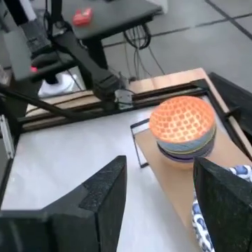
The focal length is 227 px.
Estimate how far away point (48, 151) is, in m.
0.781
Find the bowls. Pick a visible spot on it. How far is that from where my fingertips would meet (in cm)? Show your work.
Where the fingertips would meet: pixel (159, 165), depth ≈ 10.9 cm
Bowls: pixel (183, 126), depth ≈ 41.1 cm
Forward = object depth − fingertip depth = 41.1 − 10.9 = 30.2 cm
Right of the fingertips ≈ 7.1 cm
Down from the fingertips ≈ -2.0 cm
Straight-line distance = √(forward² + right² + down²) = √(30.2² + 7.1² + (-2.0)²) = 31.1 cm
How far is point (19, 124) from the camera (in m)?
0.852
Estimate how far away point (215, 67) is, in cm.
238.7
